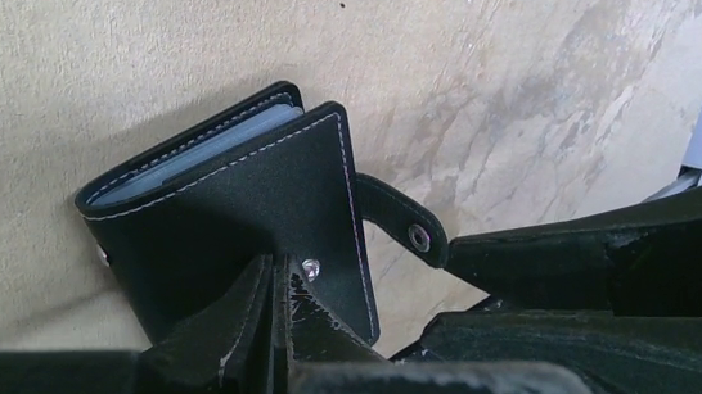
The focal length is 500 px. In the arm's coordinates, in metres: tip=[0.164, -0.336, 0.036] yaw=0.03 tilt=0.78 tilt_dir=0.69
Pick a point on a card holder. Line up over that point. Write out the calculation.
Card holder: pixel (178, 239)
Going straight down, the gripper lands at: (232, 233)
Offset right in the image ≈ -0.027 m
Offset up in the image ≈ 0.014 m
Image right, in the arm's axes = (cos(yaw), sin(yaw)) = (cos(0.03), sin(0.03)) = (1.000, 0.030)
Image up, in the arm's axes = (-sin(yaw), cos(yaw)) = (-0.030, 1.000)
Move = offset right × image right + offset up × image up = -0.027 × (1.000, 0.030) + 0.014 × (-0.030, 1.000) = (-0.027, 0.013) m
Target = tip + move = (0.164, -0.336) + (-0.027, 0.013) = (0.137, -0.323) m
Distance to move = √((-0.027)² + 0.013²) = 0.030 m
Lined up before the move (within 0.02 m)? 0.030 ≥ 0.02, so no
